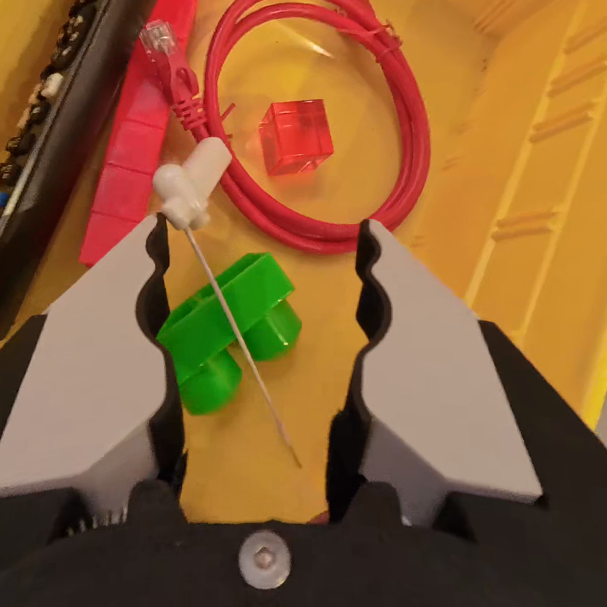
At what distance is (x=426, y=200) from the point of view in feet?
0.740

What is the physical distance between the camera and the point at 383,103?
0.713ft

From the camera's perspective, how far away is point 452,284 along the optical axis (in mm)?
184

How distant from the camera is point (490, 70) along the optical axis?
23.4 centimetres

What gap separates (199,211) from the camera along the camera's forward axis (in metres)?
0.130

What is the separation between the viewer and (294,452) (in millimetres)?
202

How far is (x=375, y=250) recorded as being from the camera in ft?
0.382

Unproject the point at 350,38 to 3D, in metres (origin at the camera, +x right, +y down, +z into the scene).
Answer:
(0.023, -0.137, 0.211)

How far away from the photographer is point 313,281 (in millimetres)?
204

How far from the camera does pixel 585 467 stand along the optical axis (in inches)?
2.80
